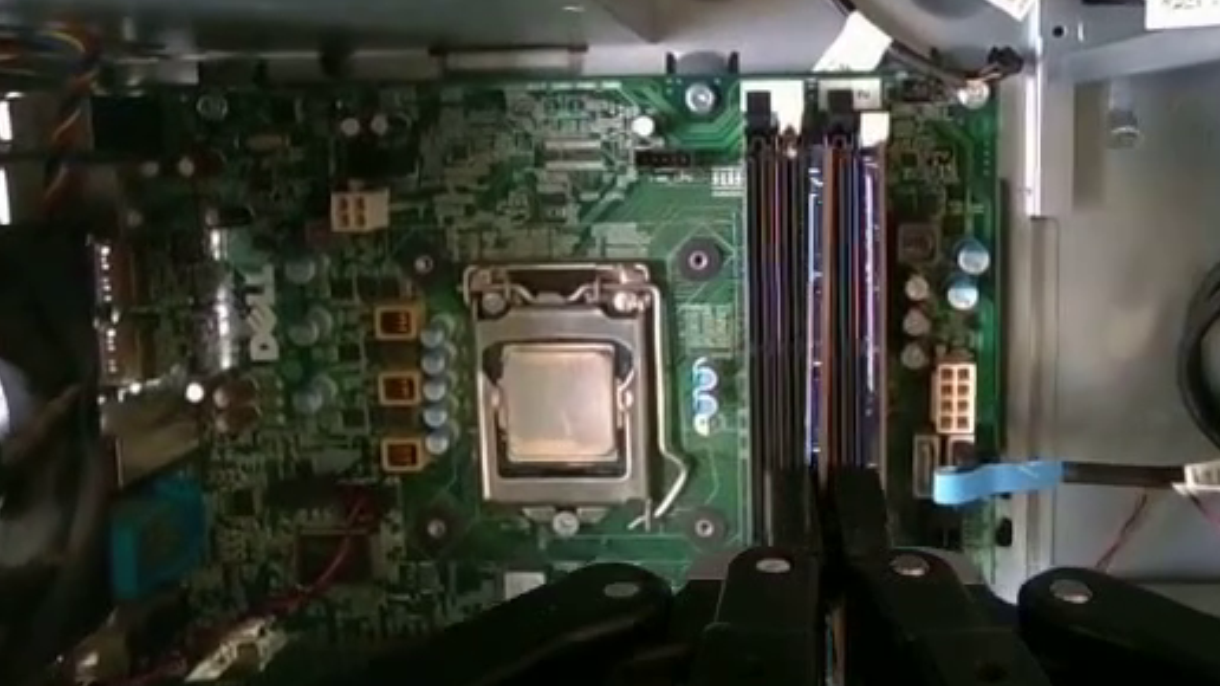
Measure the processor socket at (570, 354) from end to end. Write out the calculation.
Actual span ≈ 6.6 cm
Endpoints: (562, 265), (585, 505)
Span in pixels = √((585 − 562)² + (505 − 265)²) = 241 px
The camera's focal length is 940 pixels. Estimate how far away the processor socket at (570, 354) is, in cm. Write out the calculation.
Depth = focal length × actual span / span in pixels = 940 × 6.6 / 241 = 25.7 cm
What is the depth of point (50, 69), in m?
0.21
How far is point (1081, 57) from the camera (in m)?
0.23
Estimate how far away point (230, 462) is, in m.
0.26
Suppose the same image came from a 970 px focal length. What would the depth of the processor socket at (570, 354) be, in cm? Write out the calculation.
Depth = focal length × actual span / span in pixels = 970 × 6.6 / 241 = 26.6 cm
